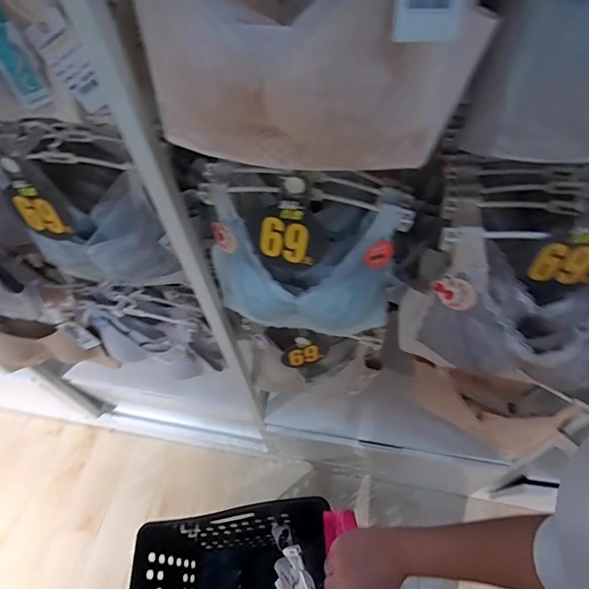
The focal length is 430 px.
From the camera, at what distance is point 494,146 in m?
0.391

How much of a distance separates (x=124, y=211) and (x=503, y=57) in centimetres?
52.6

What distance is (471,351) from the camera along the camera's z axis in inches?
21.07

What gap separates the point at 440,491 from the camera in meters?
1.378

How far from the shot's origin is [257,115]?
34.3cm

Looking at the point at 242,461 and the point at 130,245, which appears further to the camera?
the point at 242,461

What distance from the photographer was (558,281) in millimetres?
493

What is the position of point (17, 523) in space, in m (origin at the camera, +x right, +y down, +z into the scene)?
(-0.932, 0.770, 1.447)

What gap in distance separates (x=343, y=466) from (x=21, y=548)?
1083mm

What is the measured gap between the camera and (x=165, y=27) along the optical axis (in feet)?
1.009

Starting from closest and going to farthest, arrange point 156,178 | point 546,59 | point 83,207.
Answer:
1. point 546,59
2. point 156,178
3. point 83,207

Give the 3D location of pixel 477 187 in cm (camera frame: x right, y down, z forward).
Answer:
(22.7, -13.2, 53.3)

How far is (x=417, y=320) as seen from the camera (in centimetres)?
61.5

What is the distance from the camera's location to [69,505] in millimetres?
1467

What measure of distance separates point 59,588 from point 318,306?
4.553 feet

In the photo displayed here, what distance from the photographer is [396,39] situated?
0.924 feet

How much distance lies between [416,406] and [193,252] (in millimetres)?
756

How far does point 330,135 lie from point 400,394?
0.890m

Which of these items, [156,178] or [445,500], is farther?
[445,500]

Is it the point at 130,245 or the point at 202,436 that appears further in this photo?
the point at 202,436

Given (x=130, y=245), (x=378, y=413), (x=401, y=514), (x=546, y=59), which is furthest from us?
(x=401, y=514)

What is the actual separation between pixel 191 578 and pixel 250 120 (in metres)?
1.292

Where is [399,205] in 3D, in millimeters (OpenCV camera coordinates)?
(127, -107, 519)
